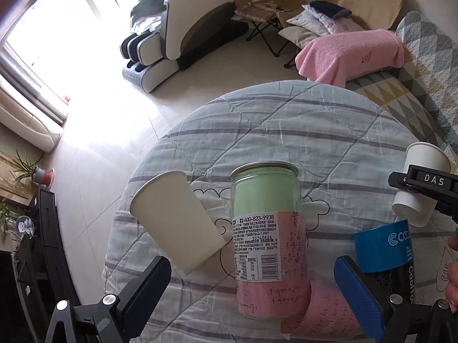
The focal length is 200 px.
Query: Quick check: is the green-and-pink can at column 268, row 224 narrow enough for fingers that open to 8cm?
Result: Yes.
Query: Suppose the green-and-pink can at column 268, row 224 doesn't move. Would the pink towel at column 334, row 59 have to travel farther from the camera or closer to the camera to reach it?
Result: Closer.
Query: Which way does the pink towel at column 334, row 59 need to move, left or right, to be horizontally centred in the photo?
Result: Left.
Query: Toward the pink towel at column 334, row 59: does the white paper cup at column 165, row 205 go closer to the camera or farther from the camera?
Result: Farther.
Query: Say whether the green-and-pink can at column 268, row 224 appears up or down from the pink towel at column 334, row 59 in the image.
Result: Down.
Query: If the robot picked up the white paper cup at column 165, row 205, would it need to carry it left or right to reach the pink towel at column 334, row 59?
Result: Right.
